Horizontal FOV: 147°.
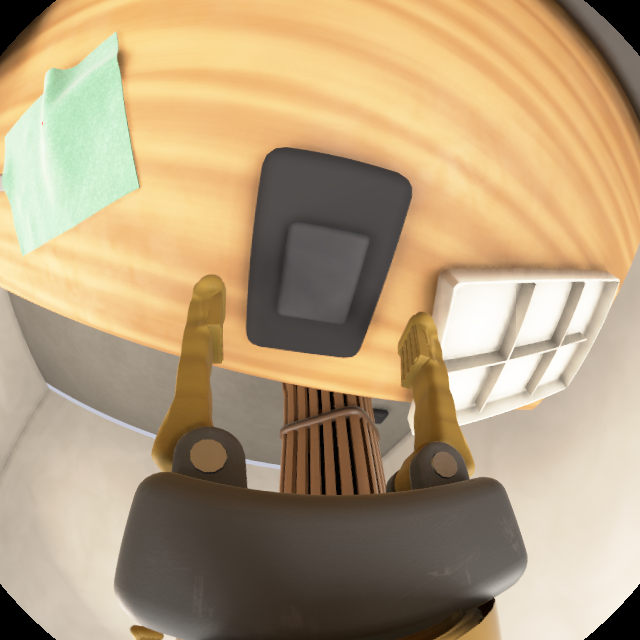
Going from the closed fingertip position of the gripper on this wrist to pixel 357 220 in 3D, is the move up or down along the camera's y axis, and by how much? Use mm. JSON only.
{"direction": "up", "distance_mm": 52}

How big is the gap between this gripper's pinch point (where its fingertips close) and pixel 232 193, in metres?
0.10

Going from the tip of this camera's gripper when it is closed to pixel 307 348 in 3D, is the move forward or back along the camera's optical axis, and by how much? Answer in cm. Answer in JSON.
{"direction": "forward", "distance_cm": 4.4}

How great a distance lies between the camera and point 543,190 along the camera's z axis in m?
0.13

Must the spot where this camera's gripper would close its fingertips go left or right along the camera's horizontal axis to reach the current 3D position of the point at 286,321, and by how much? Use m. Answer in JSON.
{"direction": "left", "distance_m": 0.022}

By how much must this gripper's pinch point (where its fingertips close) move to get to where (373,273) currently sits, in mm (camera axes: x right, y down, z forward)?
(33, -25, 13)

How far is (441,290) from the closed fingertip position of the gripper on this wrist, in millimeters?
103

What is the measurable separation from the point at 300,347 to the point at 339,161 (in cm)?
12.5

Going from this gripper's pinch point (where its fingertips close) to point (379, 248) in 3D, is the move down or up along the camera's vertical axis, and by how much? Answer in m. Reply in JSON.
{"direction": "up", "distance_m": 0.039}

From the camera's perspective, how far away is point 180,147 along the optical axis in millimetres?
120

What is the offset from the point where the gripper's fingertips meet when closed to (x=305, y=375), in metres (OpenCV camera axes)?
(-0.013, 0.056, 0.099)

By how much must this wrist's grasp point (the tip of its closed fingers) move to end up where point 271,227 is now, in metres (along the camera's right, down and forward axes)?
(-0.026, -0.048, -0.005)

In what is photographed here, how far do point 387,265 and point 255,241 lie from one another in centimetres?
8.1

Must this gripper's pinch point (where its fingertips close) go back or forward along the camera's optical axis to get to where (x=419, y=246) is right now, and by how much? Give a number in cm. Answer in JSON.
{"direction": "forward", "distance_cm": 3.1}

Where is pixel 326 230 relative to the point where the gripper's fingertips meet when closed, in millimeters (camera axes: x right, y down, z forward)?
(4, -44, -10)

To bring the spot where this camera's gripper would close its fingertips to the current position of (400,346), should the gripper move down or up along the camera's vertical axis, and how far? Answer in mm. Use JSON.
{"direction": "down", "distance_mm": 18}

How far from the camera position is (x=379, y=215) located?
12.9cm

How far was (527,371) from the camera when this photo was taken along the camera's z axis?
10.04 inches

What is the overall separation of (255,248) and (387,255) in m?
0.08

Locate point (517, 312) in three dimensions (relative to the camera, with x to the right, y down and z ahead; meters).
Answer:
(0.193, -0.007, 0.192)
